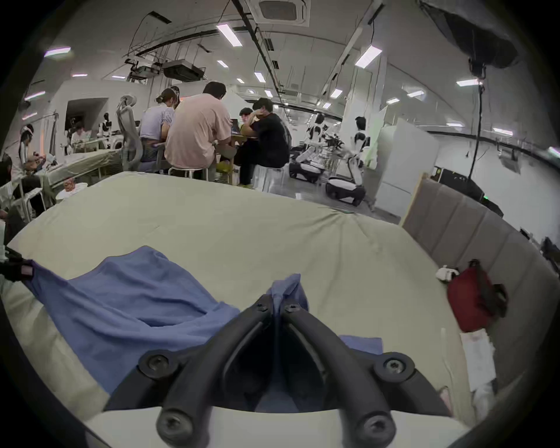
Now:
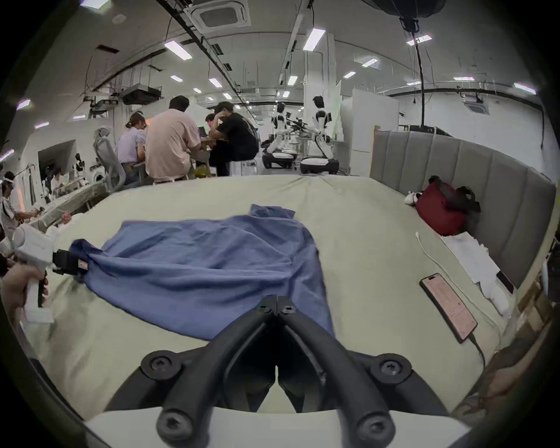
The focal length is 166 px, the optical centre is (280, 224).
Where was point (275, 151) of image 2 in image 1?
[304, 162]
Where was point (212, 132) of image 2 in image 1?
[244, 128]
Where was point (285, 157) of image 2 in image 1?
[312, 171]
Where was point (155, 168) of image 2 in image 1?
[174, 153]
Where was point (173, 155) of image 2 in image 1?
[196, 145]
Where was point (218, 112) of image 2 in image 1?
[256, 109]
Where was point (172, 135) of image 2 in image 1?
[200, 123]
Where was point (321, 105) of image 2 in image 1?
[362, 127]
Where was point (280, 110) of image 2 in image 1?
[319, 122]
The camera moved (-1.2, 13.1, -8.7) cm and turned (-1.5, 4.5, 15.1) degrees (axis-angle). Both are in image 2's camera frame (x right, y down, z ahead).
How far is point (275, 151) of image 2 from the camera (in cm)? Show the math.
Same point in image 1: (304, 162)
Lens distortion: small
Without the rotation = (304, 162) rotated by (1.5, -4.5, -15.1) degrees = (274, 155)
Shift in y = 155 - 151 = 4 px, too small to triangulate
Estimated depth: about 325.6 cm
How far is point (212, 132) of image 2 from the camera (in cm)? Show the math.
Same point in image 1: (244, 128)
Lens distortion: too large to triangulate
Estimated depth: about 152.6 cm
